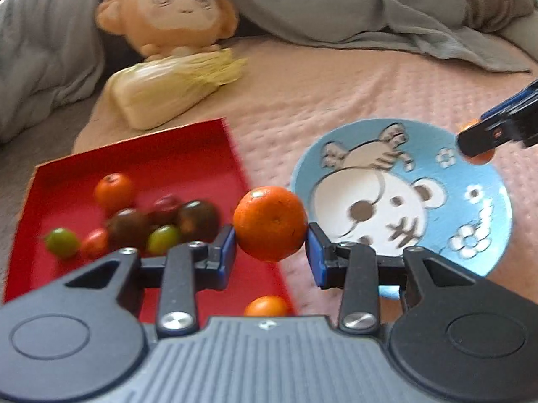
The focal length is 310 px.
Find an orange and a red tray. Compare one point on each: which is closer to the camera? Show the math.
Orange: at (269, 218), depth ≈ 14.1 cm
Red tray: at (192, 160), depth ≈ 33.2 cm
Depths: 14.1 < 33.2
Answer: orange
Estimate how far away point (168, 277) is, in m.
0.080
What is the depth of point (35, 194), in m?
0.278
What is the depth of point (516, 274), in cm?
19.0
